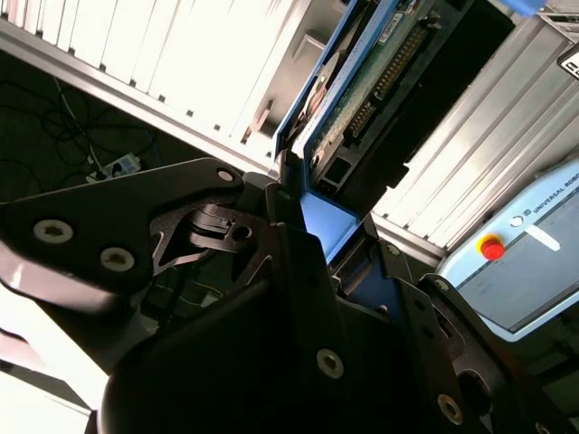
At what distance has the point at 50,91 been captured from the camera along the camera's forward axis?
1.271m

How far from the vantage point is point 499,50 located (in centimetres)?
42.6

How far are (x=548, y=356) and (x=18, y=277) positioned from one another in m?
2.440

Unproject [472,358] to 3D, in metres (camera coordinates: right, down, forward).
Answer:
(0.054, 0.042, 0.104)

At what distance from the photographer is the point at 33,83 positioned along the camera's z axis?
4.127 ft

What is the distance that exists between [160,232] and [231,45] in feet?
1.321

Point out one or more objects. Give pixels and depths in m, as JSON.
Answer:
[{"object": "disk", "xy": [372, 82], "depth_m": 0.119}]

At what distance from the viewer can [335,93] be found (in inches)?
5.90

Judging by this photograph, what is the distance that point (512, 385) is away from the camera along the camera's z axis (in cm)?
9.2

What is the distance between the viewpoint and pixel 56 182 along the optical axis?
1444 millimetres

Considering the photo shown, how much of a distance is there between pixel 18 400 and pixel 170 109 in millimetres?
357

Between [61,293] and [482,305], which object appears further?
[482,305]

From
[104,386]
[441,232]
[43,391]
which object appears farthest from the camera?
[441,232]

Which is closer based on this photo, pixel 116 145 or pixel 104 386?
pixel 104 386

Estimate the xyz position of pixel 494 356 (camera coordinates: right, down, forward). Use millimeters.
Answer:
(58, 40, 100)

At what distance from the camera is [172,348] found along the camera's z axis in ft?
0.206

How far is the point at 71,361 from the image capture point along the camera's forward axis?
65 mm

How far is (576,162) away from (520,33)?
0.592ft
